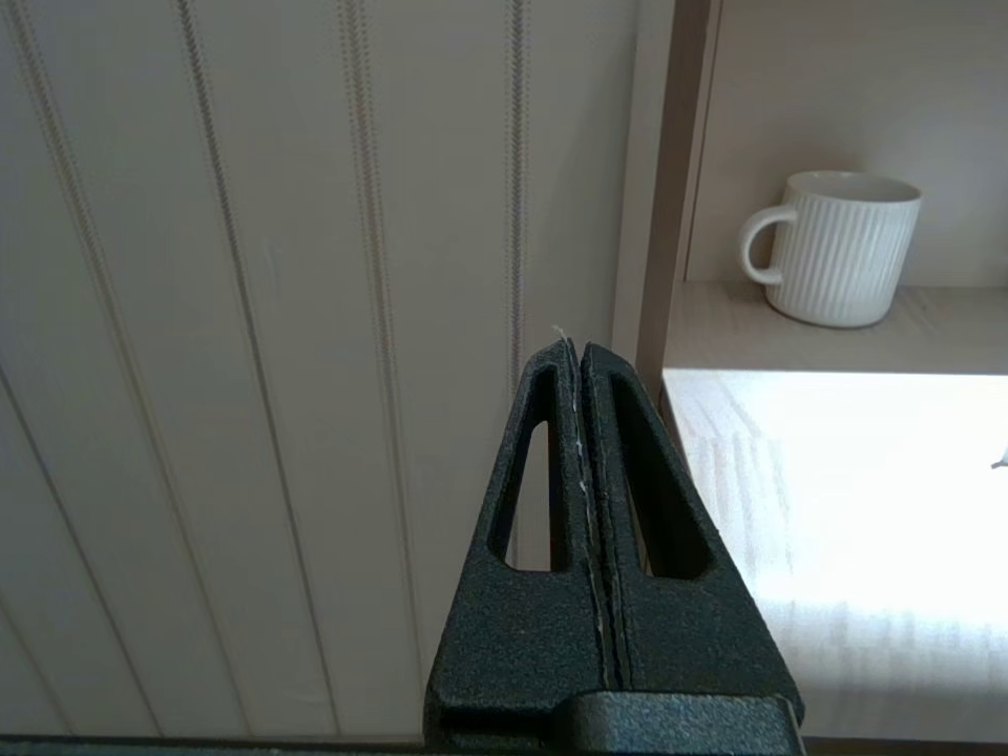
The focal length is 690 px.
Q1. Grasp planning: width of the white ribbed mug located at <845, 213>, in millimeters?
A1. 104 mm

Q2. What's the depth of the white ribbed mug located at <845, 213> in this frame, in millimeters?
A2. 429 mm

